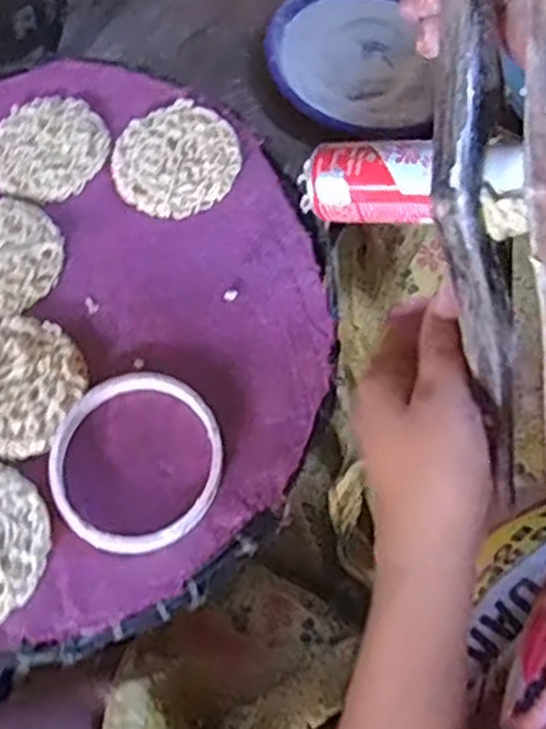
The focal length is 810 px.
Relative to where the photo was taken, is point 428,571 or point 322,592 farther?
point 322,592

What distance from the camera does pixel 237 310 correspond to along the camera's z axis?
1.536 feet

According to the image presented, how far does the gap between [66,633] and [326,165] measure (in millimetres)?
248

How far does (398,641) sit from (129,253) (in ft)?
0.86

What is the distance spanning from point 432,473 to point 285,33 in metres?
0.59

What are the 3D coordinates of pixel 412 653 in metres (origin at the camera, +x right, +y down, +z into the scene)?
(0.051, 0.104, 0.325)

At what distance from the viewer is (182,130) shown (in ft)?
1.63

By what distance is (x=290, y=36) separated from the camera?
788 mm

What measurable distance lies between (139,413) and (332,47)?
1.663 feet

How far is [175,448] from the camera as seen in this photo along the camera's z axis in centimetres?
43.7

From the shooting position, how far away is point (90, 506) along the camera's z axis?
422 millimetres

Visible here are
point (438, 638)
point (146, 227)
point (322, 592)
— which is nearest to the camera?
point (438, 638)

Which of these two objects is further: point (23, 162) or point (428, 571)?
point (23, 162)

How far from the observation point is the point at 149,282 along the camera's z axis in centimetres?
47.5

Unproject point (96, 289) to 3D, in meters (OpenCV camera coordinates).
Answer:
(-0.104, -0.045, 0.473)

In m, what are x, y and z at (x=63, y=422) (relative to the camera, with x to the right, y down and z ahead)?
(-0.111, 0.029, 0.435)

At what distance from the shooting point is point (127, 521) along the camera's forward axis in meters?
0.42

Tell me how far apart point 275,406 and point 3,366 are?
15.0 centimetres

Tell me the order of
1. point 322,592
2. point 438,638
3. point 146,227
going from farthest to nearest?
point 322,592
point 146,227
point 438,638

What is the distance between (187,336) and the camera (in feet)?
1.52

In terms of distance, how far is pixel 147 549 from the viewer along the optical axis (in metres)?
0.41

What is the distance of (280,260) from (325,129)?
0.32m

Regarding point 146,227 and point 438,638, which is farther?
point 146,227
